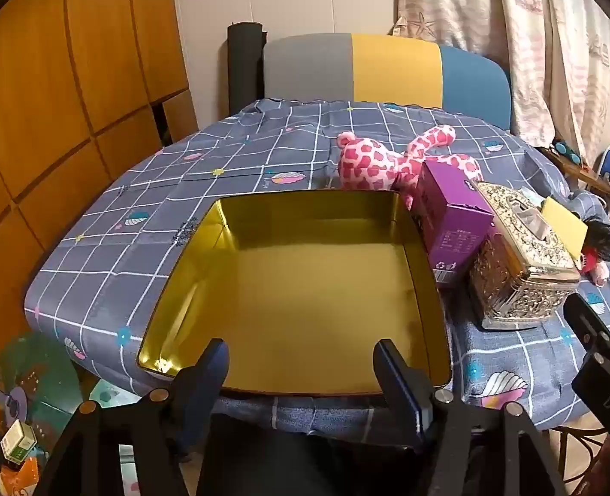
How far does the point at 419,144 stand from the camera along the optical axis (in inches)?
14.21

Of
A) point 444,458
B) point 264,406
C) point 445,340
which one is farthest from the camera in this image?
point 264,406

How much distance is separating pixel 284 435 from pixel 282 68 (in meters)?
1.205

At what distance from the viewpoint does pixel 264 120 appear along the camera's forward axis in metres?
0.857

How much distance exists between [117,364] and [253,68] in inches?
48.40

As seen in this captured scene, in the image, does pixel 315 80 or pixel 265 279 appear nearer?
pixel 265 279

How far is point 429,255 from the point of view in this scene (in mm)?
259

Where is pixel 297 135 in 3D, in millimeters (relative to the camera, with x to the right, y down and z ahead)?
(-18, -305, 672)

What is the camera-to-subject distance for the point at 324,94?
37.91 inches

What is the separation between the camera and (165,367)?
237mm

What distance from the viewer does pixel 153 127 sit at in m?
0.975

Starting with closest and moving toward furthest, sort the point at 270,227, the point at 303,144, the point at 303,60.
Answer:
the point at 270,227 < the point at 303,144 < the point at 303,60

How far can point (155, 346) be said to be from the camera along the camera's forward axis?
0.229 meters

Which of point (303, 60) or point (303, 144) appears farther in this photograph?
point (303, 60)

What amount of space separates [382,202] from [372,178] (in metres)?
0.038

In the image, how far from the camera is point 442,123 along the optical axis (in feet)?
2.557

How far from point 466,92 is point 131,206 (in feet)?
4.170

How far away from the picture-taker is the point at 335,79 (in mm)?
924

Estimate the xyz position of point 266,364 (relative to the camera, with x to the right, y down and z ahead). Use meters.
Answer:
(-0.038, 0.114, 0.240)

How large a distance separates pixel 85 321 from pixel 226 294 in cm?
24.2

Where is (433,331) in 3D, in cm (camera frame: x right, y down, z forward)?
(12.1, 7.6, 21.6)

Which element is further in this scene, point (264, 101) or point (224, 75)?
point (224, 75)

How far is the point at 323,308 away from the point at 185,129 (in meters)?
1.346
